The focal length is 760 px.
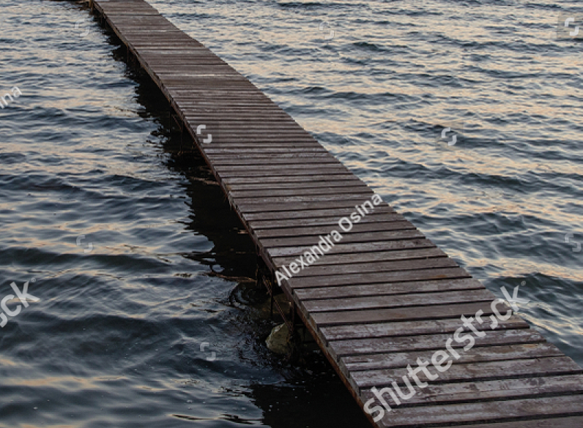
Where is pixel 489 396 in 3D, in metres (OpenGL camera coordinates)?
(1.42, -1.32, -5.83)

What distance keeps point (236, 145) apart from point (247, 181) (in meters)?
1.52

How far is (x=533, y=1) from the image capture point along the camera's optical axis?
33161 millimetres

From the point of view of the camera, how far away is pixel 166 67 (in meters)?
15.7

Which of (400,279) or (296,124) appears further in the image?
(296,124)

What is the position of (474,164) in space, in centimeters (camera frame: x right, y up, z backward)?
(307, 85, -1333)

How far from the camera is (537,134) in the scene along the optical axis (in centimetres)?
1517

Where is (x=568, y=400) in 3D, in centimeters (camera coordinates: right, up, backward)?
(198, -134, -589)

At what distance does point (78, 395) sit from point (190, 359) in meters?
1.16

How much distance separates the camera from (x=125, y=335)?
768 centimetres

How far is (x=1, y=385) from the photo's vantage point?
6.75m

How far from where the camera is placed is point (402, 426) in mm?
5462

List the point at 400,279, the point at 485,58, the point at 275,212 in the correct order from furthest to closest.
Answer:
the point at 485,58, the point at 275,212, the point at 400,279

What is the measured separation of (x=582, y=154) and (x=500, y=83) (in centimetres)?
546

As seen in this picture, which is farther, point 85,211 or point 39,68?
point 39,68

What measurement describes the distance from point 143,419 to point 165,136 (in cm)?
834

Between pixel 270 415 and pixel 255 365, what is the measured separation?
0.77m

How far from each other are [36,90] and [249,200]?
30.6ft

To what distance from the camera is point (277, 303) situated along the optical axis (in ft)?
27.3

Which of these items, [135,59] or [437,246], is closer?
[437,246]

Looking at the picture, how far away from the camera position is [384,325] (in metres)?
6.66

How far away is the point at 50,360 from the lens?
7184 millimetres

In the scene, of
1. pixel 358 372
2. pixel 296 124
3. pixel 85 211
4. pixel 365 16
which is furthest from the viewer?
pixel 365 16
